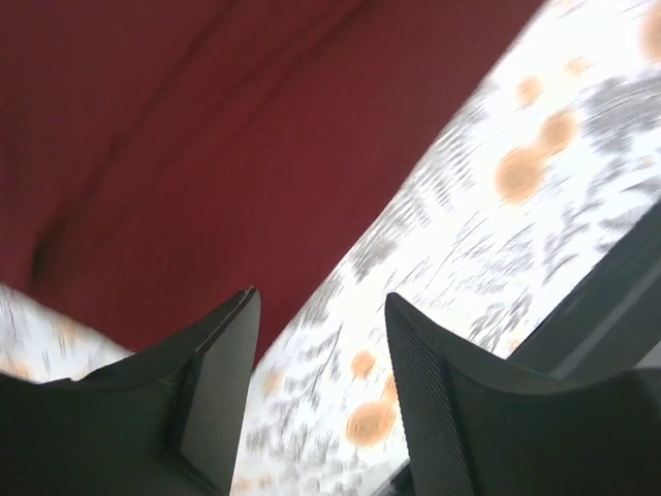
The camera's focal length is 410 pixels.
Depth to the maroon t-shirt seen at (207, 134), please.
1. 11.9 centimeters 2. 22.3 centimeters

2.

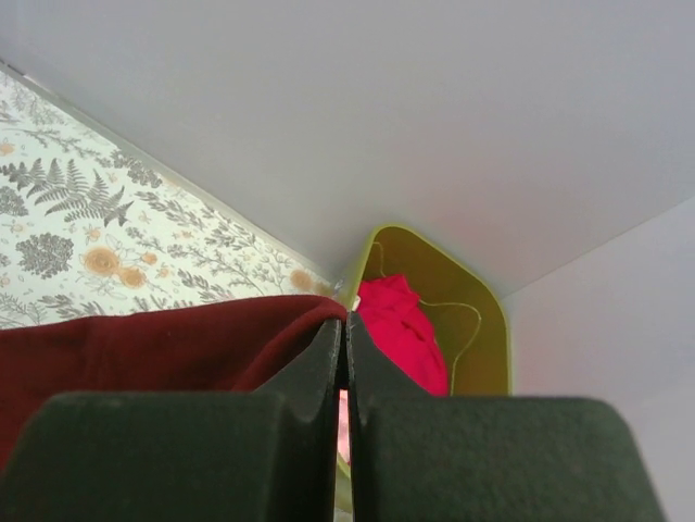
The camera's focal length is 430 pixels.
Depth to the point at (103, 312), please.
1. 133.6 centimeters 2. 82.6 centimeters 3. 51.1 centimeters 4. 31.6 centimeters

3.

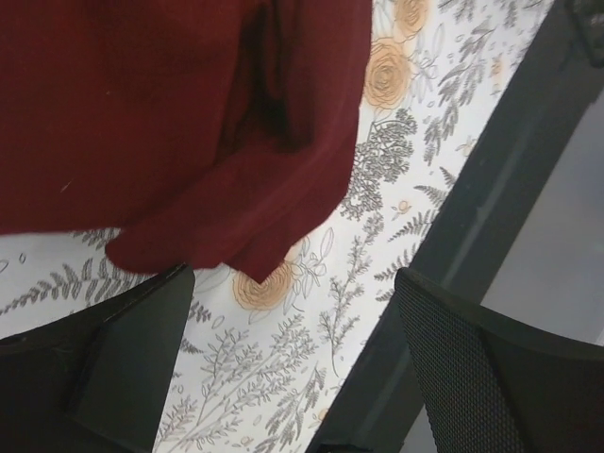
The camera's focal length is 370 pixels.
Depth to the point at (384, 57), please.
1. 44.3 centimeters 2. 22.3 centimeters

2.

